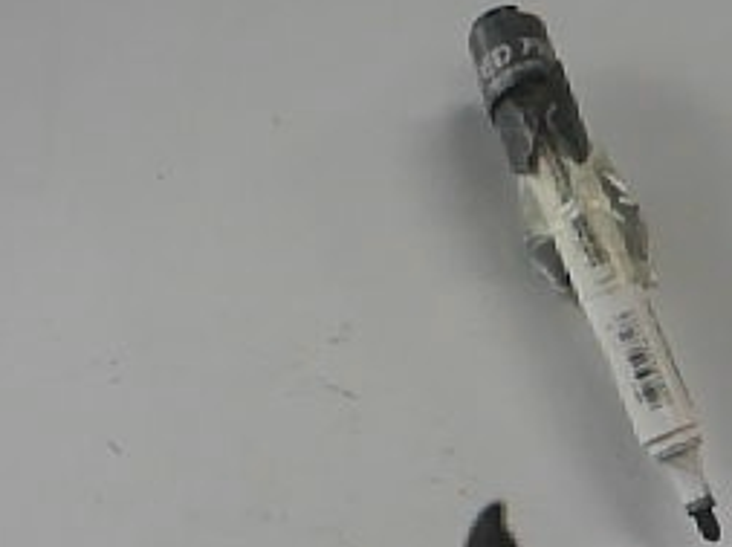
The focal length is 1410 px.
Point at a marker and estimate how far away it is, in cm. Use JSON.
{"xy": [585, 232], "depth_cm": 33.4}
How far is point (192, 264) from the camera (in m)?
0.360
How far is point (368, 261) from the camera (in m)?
0.359
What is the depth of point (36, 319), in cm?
35.7
